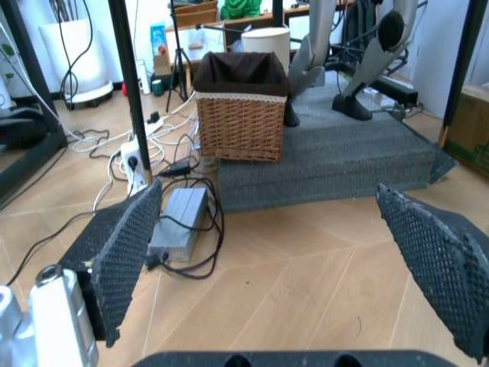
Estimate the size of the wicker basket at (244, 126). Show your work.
Real size ≈ 28.3 cm
Edges: (201, 124), (282, 129)
Apparent size = √((282 - 201)² + (129 - 124)²) = 81 px
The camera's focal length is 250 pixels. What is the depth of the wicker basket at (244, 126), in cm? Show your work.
Depth = focal length × real size / apparent size = 250 × 28.3 / 81 = 87.3 cm
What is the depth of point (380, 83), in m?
1.364
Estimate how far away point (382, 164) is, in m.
0.876
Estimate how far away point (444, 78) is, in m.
1.297
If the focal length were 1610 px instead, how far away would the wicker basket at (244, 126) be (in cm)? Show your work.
Depth = focal length × real size / apparent size = 1610 × 28.3 / 81 = 562.5 cm
